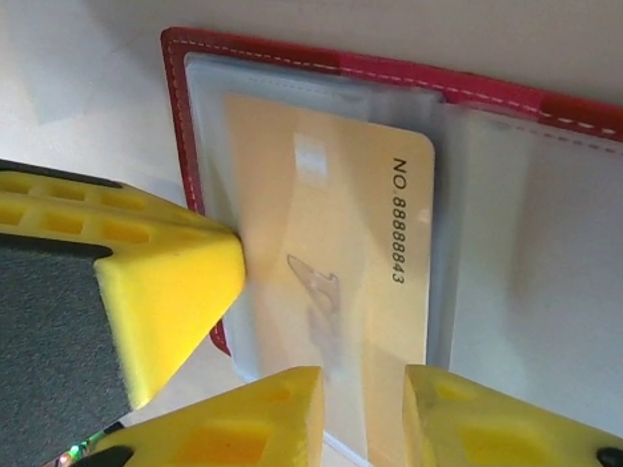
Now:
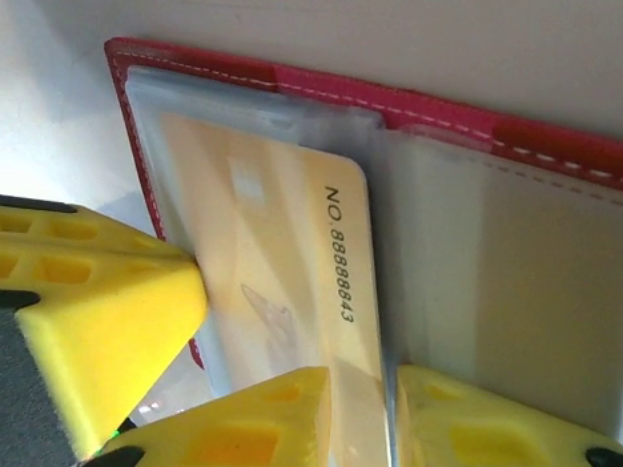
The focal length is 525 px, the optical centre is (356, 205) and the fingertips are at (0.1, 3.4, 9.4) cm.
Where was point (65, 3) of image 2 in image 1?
out of view
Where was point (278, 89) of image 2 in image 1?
[341, 73]
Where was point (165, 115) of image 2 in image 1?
[229, 94]
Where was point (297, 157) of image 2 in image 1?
[366, 132]
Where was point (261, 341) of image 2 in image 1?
[301, 308]
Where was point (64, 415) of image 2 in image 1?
[124, 365]
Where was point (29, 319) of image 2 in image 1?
[105, 269]
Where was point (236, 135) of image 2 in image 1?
[303, 111]
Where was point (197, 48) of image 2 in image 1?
[258, 37]
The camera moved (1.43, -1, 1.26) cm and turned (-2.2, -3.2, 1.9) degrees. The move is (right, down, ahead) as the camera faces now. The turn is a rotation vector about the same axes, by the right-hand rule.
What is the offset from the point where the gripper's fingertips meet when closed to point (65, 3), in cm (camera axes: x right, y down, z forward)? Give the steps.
In image 1: out of view, so can't triangulate
Depth by eye ≈ 14.1 cm
Right of the camera = (x - centre x) × depth / focal length = (65 - 356) × 14.1 / 525 = -7.8 cm
Down from the camera = (y - centre y) × depth / focal length = (3 - 205) × 14.1 / 525 = -5.4 cm
From the fingertips = (right, down, depth) - fingertips = (-7.8, -5.4, 14.1) - (0.1, 3.4, 9.4) = (-7.9, -8.8, 4.7) cm
Between the fingers? no
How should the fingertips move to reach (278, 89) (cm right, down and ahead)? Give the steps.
In image 1: (341, 73)
Lens distortion: small
Corrected for the turn = (341, 73) rotated by (2.2, 3.2, -1.9) degrees = (366, 51)
Shift in x = 366 - 278 = 88 px
Pixels from centre = 366 - 356 = 10 px
Depth = (focal length × move right - pixels from centre × move ahead) / shift = (525 × 1.43 - 10 × 1.26) / 88 = (750.75 - 12.6) / 88 = 738.15 / 88 = 8.4 cm
Right of the camera = (x - centre x) × depth / focal length = (278 - 356) × 8.4 / 525 = -1.2 cm
Down from the camera = (y - centre y) × depth / focal length = (89 - 205) × 8.4 / 525 = -1.9 cm
From the fingertips = (right, down, depth) - fingertips = (-1.2, -1.9, 8.4) - (0.1, 3.4, 9.4) = (-1.3, -5.3, -1.0) cm
Between the fingers? no
